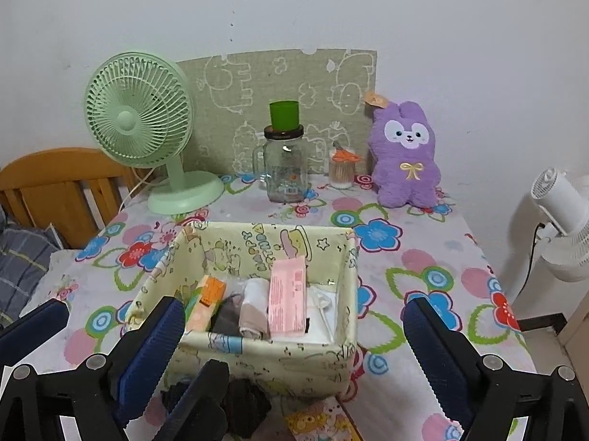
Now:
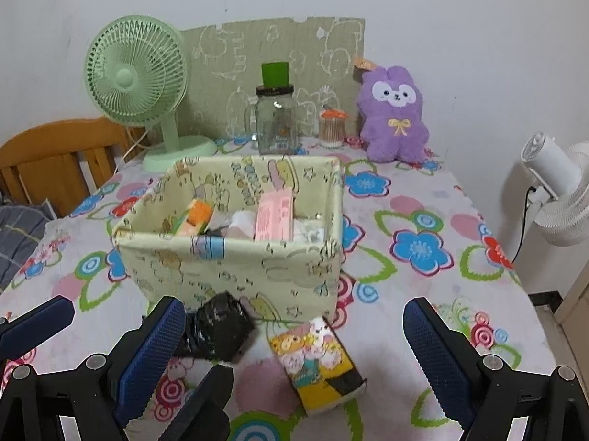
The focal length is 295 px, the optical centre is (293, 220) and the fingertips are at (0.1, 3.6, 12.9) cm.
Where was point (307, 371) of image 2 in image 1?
out of view
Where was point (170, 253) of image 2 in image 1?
[187, 345]
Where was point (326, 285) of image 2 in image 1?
[340, 375]
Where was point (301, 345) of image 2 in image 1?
[315, 425]
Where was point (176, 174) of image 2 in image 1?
[185, 240]
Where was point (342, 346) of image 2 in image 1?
[353, 424]
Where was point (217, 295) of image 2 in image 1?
[235, 380]
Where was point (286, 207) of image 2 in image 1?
[299, 280]
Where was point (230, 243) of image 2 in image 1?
[249, 344]
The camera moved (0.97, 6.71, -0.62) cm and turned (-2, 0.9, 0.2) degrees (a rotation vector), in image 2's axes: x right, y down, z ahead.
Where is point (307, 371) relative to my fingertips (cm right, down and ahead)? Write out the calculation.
In image 1: out of view, so can't triangulate
Estimated depth: about 19.8 cm
Right of the camera: about 1.0 cm
Down from the camera: about 11.2 cm
From the fingertips = (right, down, depth) - fingertips = (1.0, 11.2, 19.8) - (0.1, 3.6, 12.9) = (0.9, 7.6, 6.9) cm
If I closed now, would that point be between the fingertips? no
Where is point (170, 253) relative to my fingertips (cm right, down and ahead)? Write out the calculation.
In image 1: (187, 345)
Lens distortion: too large to triangulate
Estimated depth: about 22.1 cm
Right of the camera: about -9.9 cm
Down from the camera: about 2.7 cm
From the fingertips = (right, down, depth) - fingertips = (-9.9, 2.7, 22.1) - (0.1, 3.6, 12.9) = (-10.0, -0.9, 9.2) cm
If I closed now, would that point be between the fingertips? no
